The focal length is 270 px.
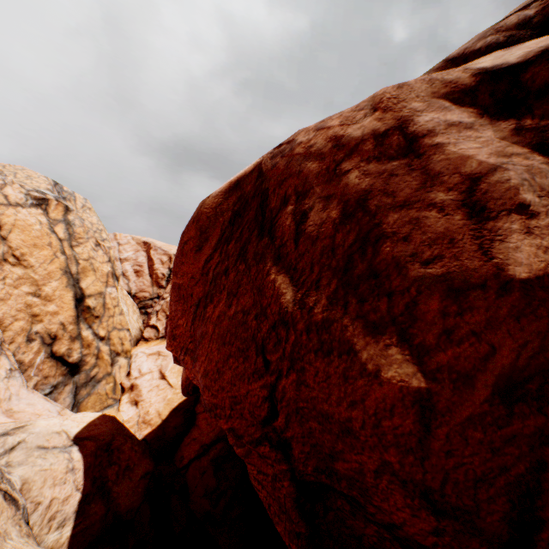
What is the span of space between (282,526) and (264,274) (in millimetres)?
6258

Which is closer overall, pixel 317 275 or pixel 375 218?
pixel 375 218

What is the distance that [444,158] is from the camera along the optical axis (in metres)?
4.22

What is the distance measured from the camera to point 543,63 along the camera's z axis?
13.8 ft

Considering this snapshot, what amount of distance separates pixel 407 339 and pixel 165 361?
26.3m

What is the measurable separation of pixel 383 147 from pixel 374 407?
425 centimetres

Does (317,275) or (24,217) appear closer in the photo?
(317,275)

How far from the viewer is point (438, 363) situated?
3523 mm

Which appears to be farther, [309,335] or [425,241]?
[309,335]

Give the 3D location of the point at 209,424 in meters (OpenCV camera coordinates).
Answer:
(-5.31, 12.27, 22.50)

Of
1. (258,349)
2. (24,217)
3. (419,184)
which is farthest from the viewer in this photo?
(24,217)

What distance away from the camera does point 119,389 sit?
23.6m

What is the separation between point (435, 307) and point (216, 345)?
4.57 metres

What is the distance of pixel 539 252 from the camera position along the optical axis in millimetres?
3336

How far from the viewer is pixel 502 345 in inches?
127

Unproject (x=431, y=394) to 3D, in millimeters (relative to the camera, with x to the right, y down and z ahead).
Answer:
(1978, 1512, 3469)

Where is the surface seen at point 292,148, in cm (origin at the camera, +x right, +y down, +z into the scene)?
(40, -270, 590)

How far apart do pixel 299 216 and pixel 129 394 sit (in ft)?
82.3

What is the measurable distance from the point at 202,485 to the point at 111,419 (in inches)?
556

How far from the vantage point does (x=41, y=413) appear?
1259 centimetres

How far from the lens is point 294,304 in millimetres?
4828

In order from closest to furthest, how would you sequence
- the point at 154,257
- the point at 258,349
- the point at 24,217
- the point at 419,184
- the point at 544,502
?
the point at 544,502 → the point at 419,184 → the point at 258,349 → the point at 24,217 → the point at 154,257

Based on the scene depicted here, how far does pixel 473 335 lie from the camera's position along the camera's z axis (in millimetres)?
3355
